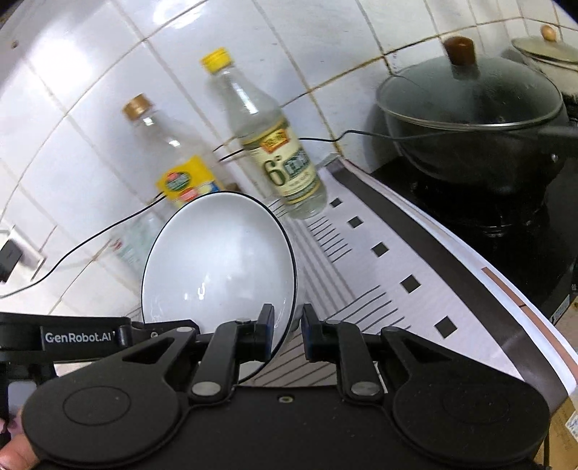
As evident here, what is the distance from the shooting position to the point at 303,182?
333mm

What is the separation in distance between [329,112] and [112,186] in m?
0.347

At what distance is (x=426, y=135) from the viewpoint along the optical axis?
223 millimetres

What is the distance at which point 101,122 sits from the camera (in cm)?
28.2

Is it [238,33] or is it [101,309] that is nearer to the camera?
[238,33]

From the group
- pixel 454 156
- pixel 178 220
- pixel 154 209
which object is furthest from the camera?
pixel 154 209

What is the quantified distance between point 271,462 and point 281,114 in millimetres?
315

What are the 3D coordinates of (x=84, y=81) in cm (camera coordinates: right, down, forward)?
(-27.6, -22.7, 23.9)

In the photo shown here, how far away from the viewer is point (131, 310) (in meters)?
0.460

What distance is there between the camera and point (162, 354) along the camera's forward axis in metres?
0.075

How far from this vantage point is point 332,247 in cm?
31.2

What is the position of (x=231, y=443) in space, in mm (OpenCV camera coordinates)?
(-10, 37, 41)

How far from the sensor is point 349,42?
31.2 centimetres

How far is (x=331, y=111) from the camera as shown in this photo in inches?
14.80

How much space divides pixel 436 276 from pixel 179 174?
0.957 ft

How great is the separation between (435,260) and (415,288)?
1.39 inches

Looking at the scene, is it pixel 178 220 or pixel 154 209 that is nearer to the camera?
pixel 178 220

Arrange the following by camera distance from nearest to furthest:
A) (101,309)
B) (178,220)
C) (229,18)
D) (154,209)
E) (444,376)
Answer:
(444,376)
(178,220)
(229,18)
(154,209)
(101,309)

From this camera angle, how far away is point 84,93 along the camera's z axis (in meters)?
0.249

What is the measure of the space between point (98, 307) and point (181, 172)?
0.361 meters

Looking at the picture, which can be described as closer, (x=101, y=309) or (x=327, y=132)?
(x=327, y=132)

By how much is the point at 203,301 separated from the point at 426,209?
10.90 inches

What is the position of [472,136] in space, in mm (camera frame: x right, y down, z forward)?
(163, -97, 182)
